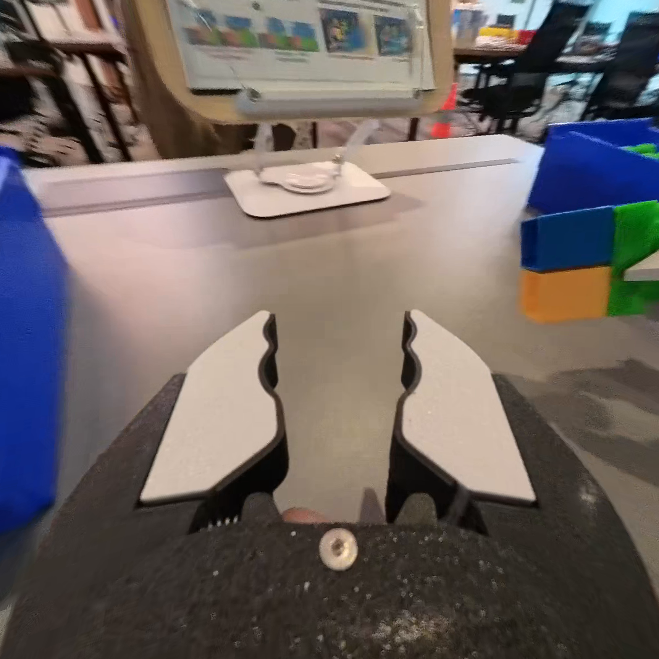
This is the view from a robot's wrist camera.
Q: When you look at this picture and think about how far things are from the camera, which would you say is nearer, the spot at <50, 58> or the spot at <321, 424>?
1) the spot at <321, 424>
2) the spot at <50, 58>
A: 1)
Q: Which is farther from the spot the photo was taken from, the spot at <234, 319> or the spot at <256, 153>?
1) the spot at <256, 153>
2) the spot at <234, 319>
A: 1)
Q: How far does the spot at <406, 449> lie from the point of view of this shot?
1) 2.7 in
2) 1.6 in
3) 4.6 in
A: 1)
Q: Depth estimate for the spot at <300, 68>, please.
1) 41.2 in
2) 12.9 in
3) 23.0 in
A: 2)
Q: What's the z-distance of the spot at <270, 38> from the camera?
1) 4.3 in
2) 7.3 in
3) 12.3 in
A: 3)
